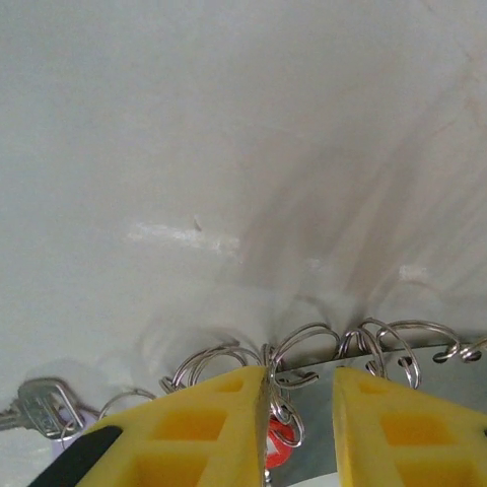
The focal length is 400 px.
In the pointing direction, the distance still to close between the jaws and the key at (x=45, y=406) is 3 centimetres.
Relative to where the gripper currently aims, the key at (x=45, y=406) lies 9 centimetres left and 4 centimetres down.
